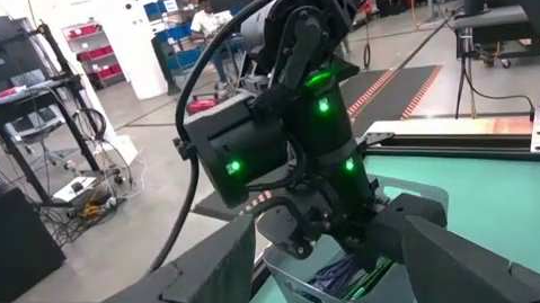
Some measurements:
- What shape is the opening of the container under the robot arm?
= It is roughly rectangular with rounded corners.
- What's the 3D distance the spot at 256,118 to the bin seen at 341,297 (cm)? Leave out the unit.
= 22.5
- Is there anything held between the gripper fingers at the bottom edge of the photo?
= Nothing that can be seen
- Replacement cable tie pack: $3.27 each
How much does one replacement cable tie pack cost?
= One pack costs $3.27.
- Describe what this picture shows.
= A black robot arm with glowing green lights reaches into a clear plastic bin holding cables, beside a green surface in a workshop-like room.
